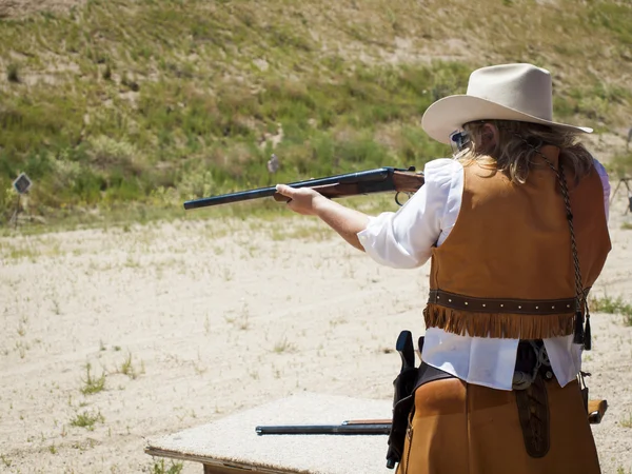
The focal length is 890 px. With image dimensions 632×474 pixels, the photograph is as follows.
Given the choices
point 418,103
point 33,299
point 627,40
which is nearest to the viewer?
point 33,299

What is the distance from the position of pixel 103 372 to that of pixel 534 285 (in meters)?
5.32

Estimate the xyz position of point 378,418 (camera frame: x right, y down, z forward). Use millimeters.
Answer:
(323, 937, 4586)

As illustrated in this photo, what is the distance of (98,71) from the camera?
2911 centimetres

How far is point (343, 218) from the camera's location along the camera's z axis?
2.76 m

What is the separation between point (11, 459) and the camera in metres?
5.39

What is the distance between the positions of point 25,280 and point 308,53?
25674 millimetres

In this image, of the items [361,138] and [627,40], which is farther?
[627,40]

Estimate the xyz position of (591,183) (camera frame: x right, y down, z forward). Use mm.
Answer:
(807, -156, 2605)

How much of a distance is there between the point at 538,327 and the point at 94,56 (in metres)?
29.2

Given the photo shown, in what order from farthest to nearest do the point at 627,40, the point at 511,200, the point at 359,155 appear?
the point at 627,40 > the point at 359,155 > the point at 511,200

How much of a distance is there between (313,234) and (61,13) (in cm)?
2218

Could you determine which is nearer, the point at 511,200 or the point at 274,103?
the point at 511,200

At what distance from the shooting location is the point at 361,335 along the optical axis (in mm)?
8273

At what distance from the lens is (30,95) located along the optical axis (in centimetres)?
2669

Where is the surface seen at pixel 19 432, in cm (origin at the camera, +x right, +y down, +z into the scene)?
(-199, 131, 598)

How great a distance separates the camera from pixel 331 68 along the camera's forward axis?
34.2 meters

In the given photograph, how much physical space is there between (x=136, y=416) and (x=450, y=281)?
4.18 m

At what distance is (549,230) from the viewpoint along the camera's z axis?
8.18 feet

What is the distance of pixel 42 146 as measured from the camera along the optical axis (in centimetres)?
2409

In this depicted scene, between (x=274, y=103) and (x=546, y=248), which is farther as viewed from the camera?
(x=274, y=103)

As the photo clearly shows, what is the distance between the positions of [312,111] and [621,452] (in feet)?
84.9

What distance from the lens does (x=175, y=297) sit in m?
10.2
